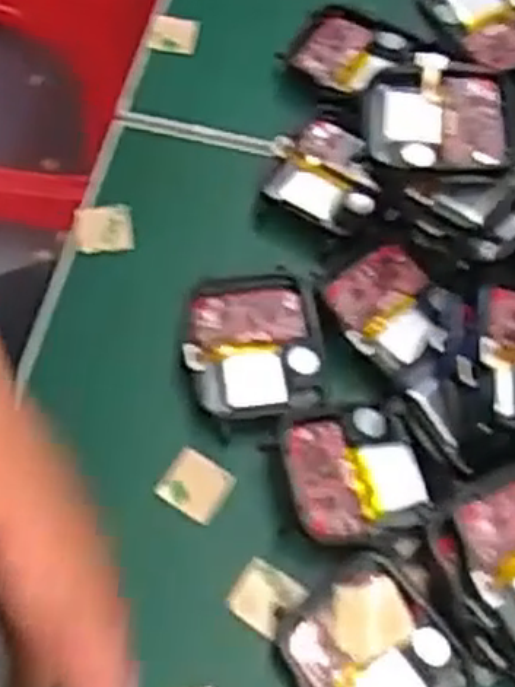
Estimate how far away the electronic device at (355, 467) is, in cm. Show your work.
Endpoints: (337, 408), (372, 545)
Real size ≈ 3.7 cm
Apparent size = √((372 - 337)² + (545 - 408)²) = 141 px
Focal length ≈ 1030 px
Depth = focal length · real size / apparent size = 1030 · 3.7 / 141 = 27.0 cm
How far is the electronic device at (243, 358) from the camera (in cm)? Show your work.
Endpoints: (251, 275), (251, 421)
Real size ≈ 4.1 cm
Apparent size = 421 - 275 = 146 px
Depth = focal length · real size / apparent size = 1030 · 4.1 / 146 = 28.9 cm
